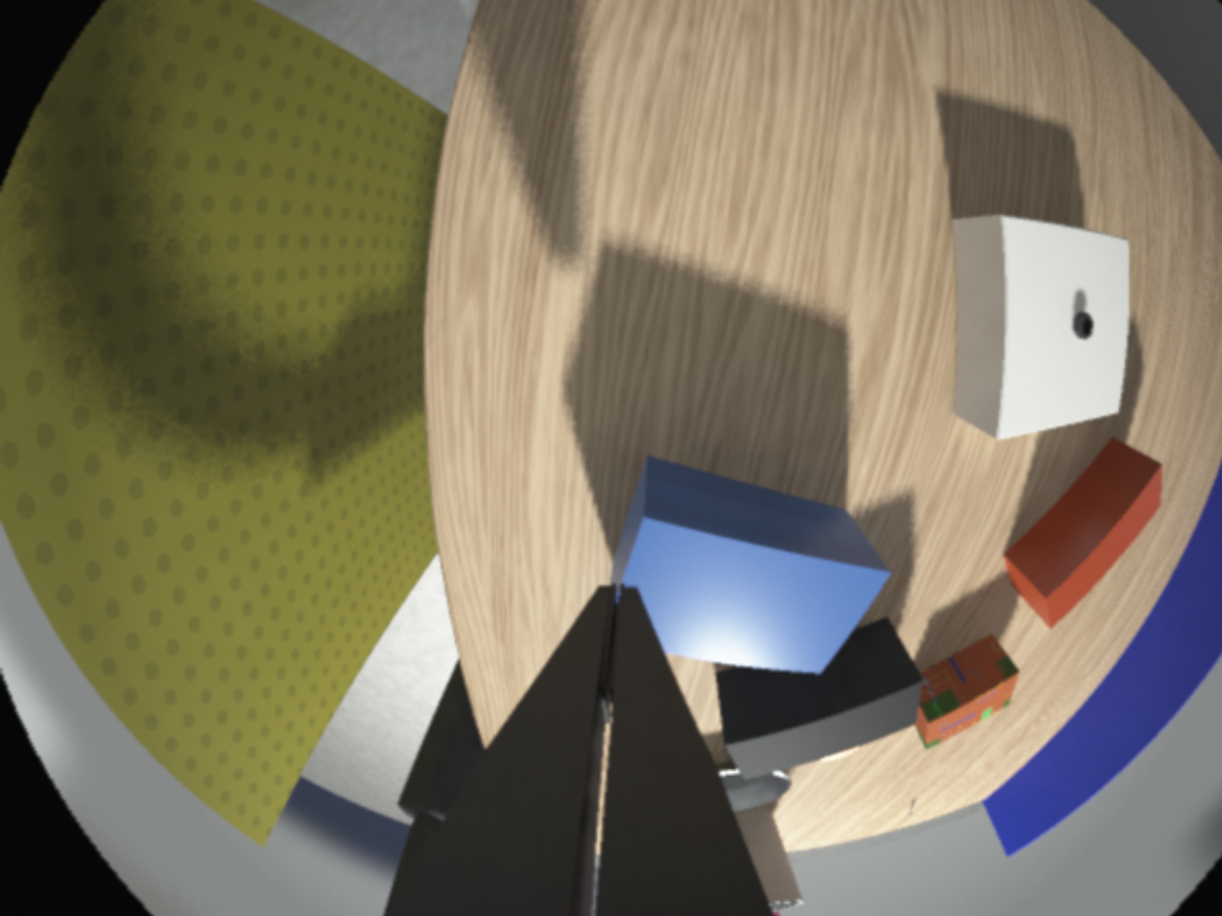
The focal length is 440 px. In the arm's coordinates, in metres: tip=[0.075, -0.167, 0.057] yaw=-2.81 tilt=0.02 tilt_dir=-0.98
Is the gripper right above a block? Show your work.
Block: pixel (745, 569)
Going straight down, the gripper lands at: (630, 506)
Error right in the image ≈ 0.038 m
Error up in the image ≈ 0.003 m
Image right, in the arm's axes = (cos(yaw), sin(yaw)) = (cos(-2.81), sin(-2.81)) = (-0.946, -0.326)
Image up, in the arm's axes = (-sin(yaw), cos(yaw)) = (0.326, -0.946)
Move = error right × image right + error up × image up = 0.038 × (-0.946, -0.326) + 0.003 × (0.326, -0.946) = (-0.035, -0.015) m
Target = tip + move = (0.075, -0.167) + (-0.035, -0.015) = (0.040, -0.182) m
Length of the move = √((-0.035)² + (-0.015)²) = 0.038 m
Lined up (within 0.02 m)? 0.038 ≥ 0.02, so no
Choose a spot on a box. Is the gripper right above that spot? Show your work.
Box: pixel (819, 704)
Going straight down, the gripper lands at: (630, 506)
Error right in the image ≈ 0.088 m
Error up in the image ≈ -0.088 m
Image right, in the arm's axes = (cos(yaw), sin(yaw)) = (cos(-2.81), sin(-2.81)) = (-0.946, -0.326)
Image up, in the arm's axes = (-sin(yaw), cos(yaw)) = (0.326, -0.946)
Move = error right × image right + error up × image up = 0.088 × (-0.946, -0.326) + (-0.088) × (0.326, -0.946) = (-0.112, 0.055) m
Target = tip + move = (0.075, -0.167) + (-0.112, 0.055) = (-0.037, -0.112) m
Length of the move = √((-0.112)² + 0.055²) = 0.125 m
Lined up (within 0.02 m)? 0.125 ≥ 0.02, so no
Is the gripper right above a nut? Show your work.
Nut: pixel (1082, 325)
Going straight down, the gripper lands at: (630, 506)
Error right in the image ≈ 0.173 m
Error up in the image ≈ 0.092 m
Image right, in the arm's axes = (cos(yaw), sin(yaw)) = (cos(-2.81), sin(-2.81)) = (-0.946, -0.326)
Image up, in the arm's axes = (-sin(yaw), cos(yaw)) = (0.326, -0.946)
Move = error right × image right + error up × image up = 0.173 × (-0.946, -0.326) + 0.092 × (0.326, -0.946) = (-0.134, -0.143) m
Target = tip + move = (0.075, -0.167) + (-0.134, -0.143) = (-0.059, -0.310) m
Length of the move = √((-0.134)² + (-0.143)²) = 0.196 m
Lined up (within 0.02 m)? 0.196 ≥ 0.02, so no
